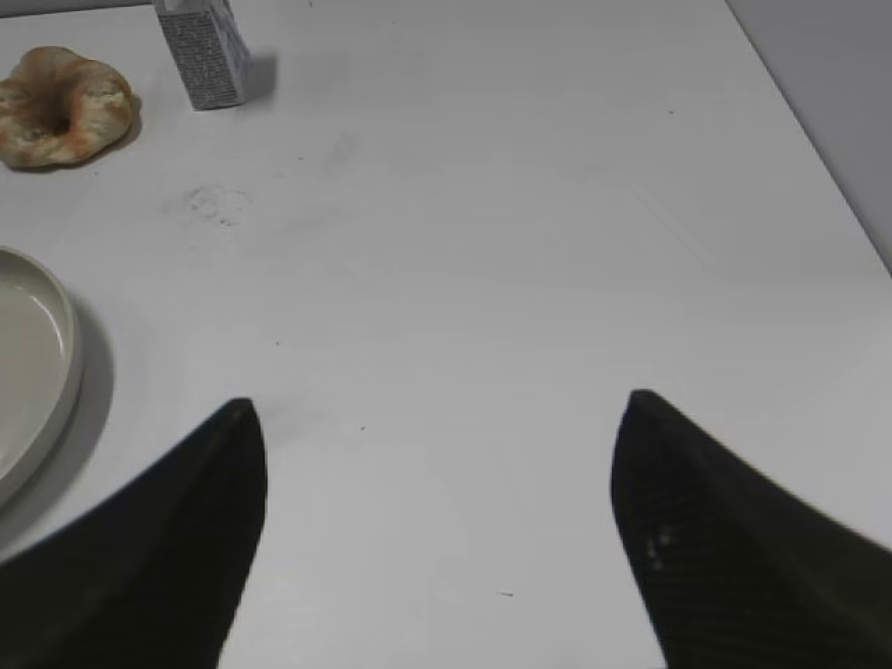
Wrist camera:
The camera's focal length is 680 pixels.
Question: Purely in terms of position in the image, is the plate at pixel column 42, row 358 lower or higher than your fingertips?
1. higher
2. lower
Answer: 1. higher

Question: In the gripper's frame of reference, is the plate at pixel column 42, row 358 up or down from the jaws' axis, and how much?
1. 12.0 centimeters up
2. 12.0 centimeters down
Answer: 2. 12.0 centimeters down

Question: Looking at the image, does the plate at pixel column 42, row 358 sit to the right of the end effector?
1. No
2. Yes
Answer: 1. No

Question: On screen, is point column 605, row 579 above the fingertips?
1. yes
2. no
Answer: 2. no

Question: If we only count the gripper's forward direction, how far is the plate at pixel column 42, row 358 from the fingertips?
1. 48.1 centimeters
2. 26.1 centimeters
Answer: 2. 26.1 centimeters

